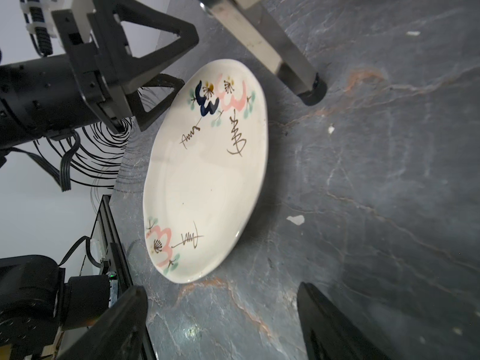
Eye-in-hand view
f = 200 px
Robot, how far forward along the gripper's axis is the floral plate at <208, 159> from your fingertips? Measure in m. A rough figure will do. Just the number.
0.12

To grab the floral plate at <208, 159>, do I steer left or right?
left

